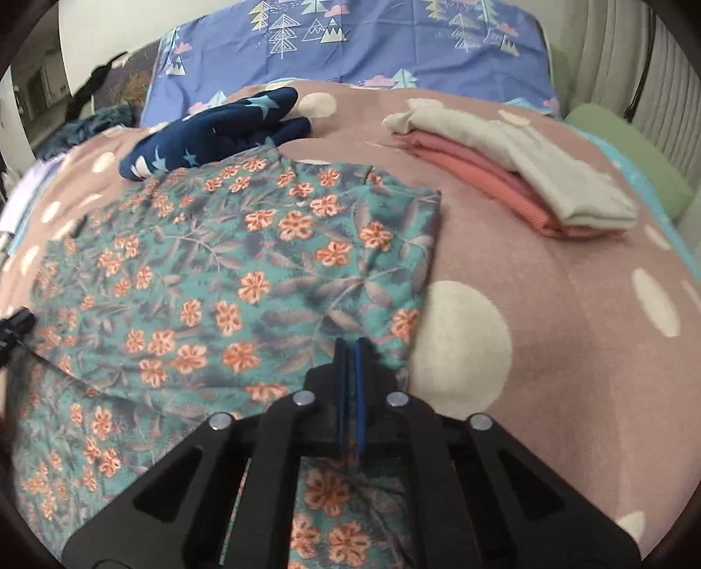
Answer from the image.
The dotted bedspread located at (547, 315) is how far from the camera in cm? -> 11.6 cm
Give me the depth of point (545, 278). (in cm) -> 13.2 cm
Looking at this photo, is point (472, 190) or point (255, 293) farther from where the picture was taken? -> point (472, 190)
What is the depth value of point (388, 500) in cm? -> 7.2 cm
